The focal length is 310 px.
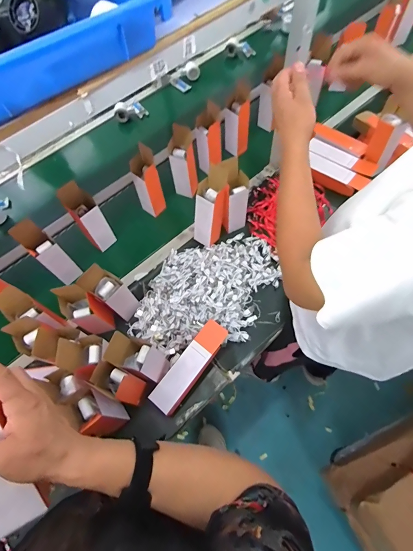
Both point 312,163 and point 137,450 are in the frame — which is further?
point 312,163

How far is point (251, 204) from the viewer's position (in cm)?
104.1

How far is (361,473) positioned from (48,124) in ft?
3.809

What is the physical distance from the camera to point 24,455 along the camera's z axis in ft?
0.976

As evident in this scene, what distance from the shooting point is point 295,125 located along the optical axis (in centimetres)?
51.5

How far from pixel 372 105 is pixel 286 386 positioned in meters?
1.262

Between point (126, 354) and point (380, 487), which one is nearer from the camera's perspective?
point (126, 354)

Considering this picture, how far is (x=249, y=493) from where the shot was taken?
1.147ft

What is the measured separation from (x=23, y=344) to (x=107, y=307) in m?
0.255

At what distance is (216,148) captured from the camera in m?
1.006

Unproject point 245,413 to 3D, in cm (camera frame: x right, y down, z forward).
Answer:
(18.4, 65.2, 145.4)

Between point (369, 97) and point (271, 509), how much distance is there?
1.442 m

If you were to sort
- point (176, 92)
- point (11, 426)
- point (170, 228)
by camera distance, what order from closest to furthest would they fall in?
point (11, 426)
point (170, 228)
point (176, 92)

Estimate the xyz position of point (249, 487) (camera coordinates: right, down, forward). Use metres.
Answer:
(0.051, 0.249, 0.361)

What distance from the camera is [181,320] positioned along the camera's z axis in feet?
2.740

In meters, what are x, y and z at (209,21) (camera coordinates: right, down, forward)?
(0.006, -0.486, 0.586)

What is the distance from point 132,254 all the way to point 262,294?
0.605 metres

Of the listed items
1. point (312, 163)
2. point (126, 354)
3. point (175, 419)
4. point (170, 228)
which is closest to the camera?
point (126, 354)

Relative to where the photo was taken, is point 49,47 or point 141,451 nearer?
point 141,451

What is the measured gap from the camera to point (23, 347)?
0.682 m

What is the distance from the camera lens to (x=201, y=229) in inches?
36.38

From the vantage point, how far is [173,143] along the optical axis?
93.9 cm

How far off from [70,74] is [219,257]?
1.883ft
